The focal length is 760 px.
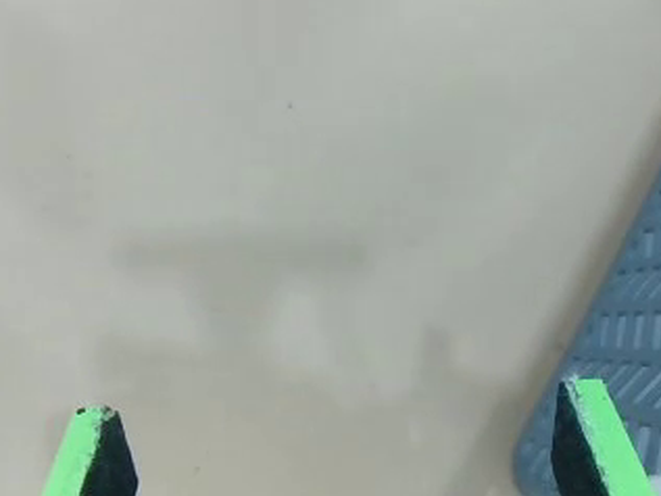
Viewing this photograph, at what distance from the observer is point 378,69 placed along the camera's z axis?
0.261 metres

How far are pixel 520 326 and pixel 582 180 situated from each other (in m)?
0.059

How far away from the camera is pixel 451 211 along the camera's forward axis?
261 millimetres

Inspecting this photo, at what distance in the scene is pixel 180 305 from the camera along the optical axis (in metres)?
0.246

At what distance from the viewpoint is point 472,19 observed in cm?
26.8

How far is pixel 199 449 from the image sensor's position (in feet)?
0.799

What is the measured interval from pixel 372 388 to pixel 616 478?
0.151 metres

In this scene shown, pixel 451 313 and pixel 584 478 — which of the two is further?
pixel 451 313

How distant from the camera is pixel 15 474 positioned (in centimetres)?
23.4

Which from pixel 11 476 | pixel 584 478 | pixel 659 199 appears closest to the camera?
pixel 584 478

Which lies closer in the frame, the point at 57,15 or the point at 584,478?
the point at 584,478

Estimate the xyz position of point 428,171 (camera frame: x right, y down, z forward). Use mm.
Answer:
(34, -26, 261)

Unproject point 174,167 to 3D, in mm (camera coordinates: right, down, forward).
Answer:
(-52, -26, 249)

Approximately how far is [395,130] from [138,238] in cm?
9.5

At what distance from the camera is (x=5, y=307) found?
9.37 inches

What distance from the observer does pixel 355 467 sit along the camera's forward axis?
0.820 feet

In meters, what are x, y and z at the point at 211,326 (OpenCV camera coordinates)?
(-0.039, 0.026, 0.247)

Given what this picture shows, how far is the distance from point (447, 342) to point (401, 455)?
0.042 m

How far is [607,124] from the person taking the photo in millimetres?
272

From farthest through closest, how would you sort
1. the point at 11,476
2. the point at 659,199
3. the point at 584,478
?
the point at 659,199
the point at 11,476
the point at 584,478

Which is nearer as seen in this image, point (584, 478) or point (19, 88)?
point (584, 478)

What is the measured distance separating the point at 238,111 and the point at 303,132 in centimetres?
2.3

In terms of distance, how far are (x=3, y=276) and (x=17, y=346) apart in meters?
0.024
